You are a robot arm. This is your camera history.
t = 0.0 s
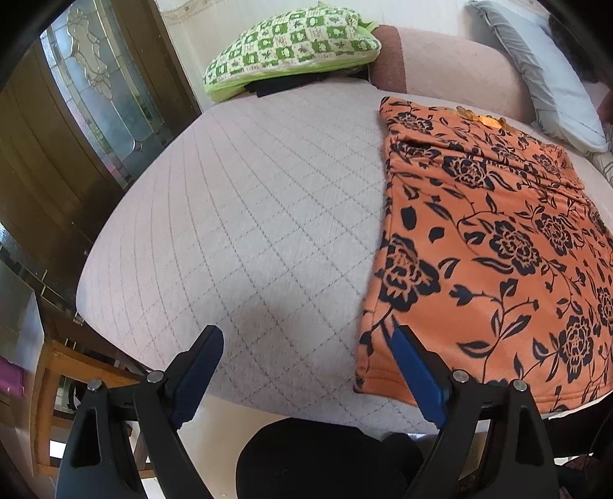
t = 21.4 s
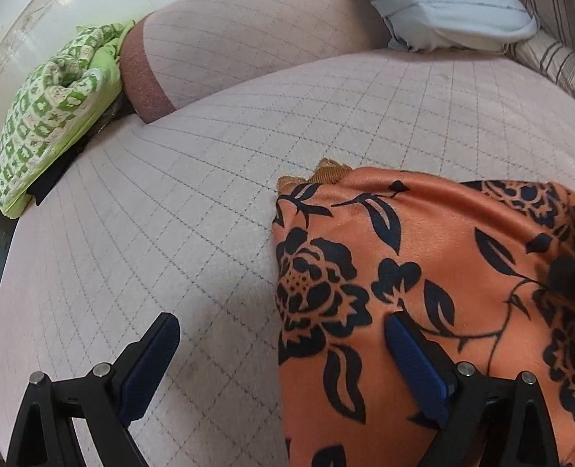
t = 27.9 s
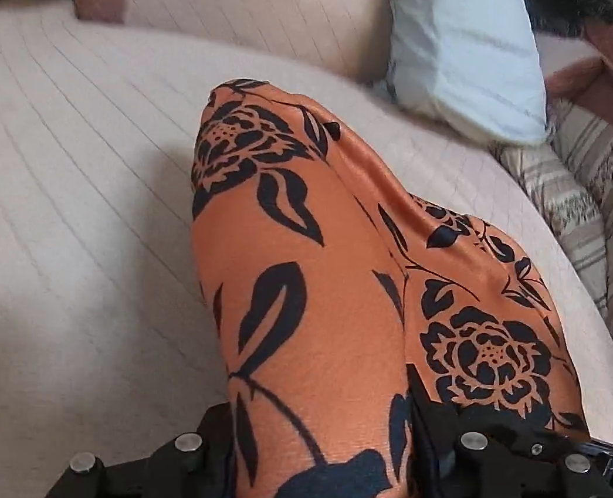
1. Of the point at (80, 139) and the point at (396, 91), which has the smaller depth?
Pretty sure it's the point at (80, 139).
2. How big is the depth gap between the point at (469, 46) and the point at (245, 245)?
Just about 353 mm.
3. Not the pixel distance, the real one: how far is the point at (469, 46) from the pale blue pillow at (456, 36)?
It comes to 31 mm.
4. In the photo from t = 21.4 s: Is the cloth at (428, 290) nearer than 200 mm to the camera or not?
yes
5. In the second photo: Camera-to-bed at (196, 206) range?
That's 249 mm.
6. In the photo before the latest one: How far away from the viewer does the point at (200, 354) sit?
Roughly 165 mm.
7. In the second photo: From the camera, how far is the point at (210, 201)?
About 247 mm from the camera.
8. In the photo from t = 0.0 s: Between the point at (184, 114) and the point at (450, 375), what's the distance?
Best guess: 1273 mm.
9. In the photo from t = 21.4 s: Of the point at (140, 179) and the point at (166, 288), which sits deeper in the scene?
Looks like the point at (140, 179).
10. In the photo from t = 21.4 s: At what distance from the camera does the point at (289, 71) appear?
Somewhere near 384 mm.
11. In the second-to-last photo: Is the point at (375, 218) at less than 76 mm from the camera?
no
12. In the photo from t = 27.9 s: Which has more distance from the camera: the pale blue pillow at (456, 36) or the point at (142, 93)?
the pale blue pillow at (456, 36)
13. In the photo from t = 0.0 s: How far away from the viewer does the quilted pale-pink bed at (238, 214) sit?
Looks like 274 mm.
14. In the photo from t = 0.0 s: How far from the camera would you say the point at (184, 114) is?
858 mm.
